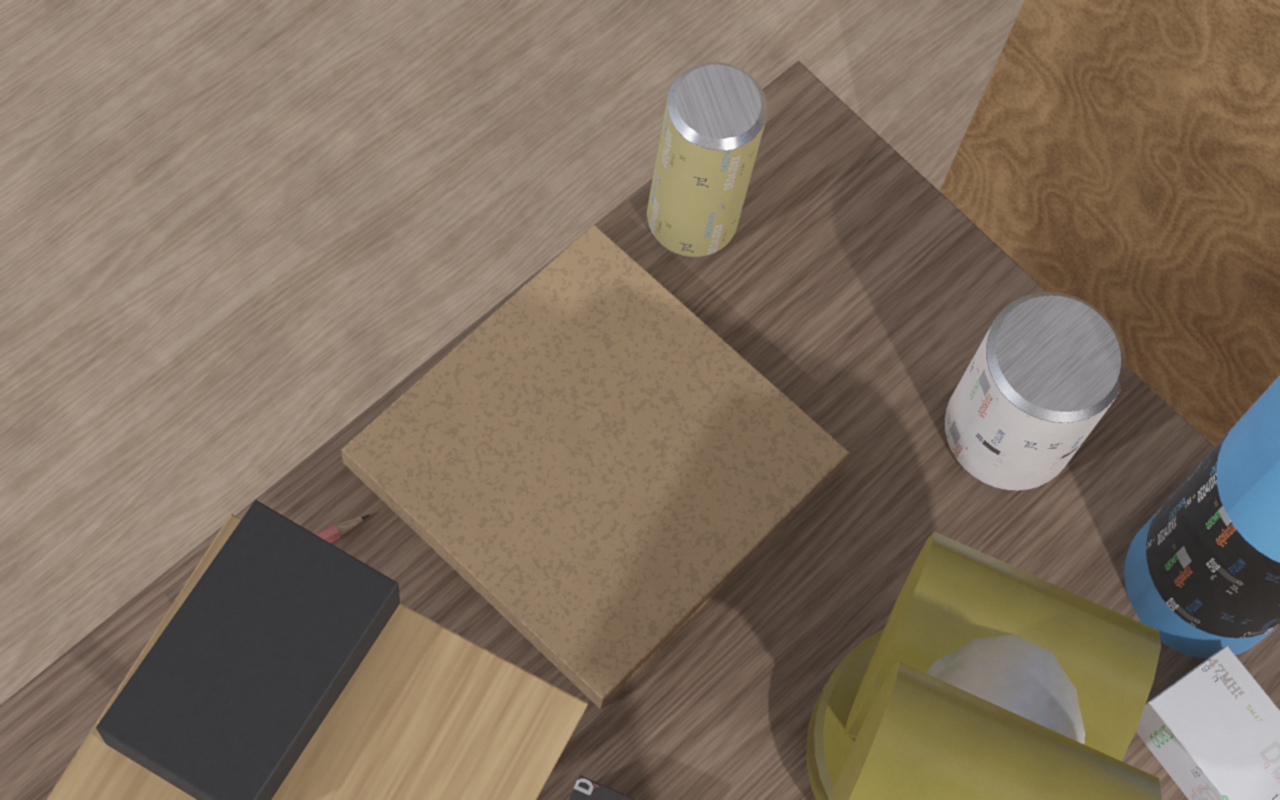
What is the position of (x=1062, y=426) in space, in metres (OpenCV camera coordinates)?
(0.218, 0.014, 1.111)

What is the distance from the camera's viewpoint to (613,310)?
1204mm

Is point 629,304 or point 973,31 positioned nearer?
point 629,304

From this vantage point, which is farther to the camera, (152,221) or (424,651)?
(152,221)

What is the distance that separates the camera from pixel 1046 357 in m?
1.11

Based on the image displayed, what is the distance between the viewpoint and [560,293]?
47.45 inches

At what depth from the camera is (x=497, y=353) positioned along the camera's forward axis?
1188 mm

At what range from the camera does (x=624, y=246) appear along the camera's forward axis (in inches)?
48.94

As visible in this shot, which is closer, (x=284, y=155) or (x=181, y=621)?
(x=181, y=621)

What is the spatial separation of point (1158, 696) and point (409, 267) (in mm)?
1101

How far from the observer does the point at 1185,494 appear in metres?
1.10

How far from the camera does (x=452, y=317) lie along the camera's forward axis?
2.05 metres

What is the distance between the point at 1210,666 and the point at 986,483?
0.515ft

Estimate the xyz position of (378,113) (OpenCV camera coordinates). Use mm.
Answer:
(-258, -283, 2129)

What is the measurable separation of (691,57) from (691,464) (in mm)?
1081

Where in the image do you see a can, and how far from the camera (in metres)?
[1034, 390], 1.108 metres

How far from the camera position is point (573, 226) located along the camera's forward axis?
209.9 cm

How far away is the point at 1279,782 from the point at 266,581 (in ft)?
1.80
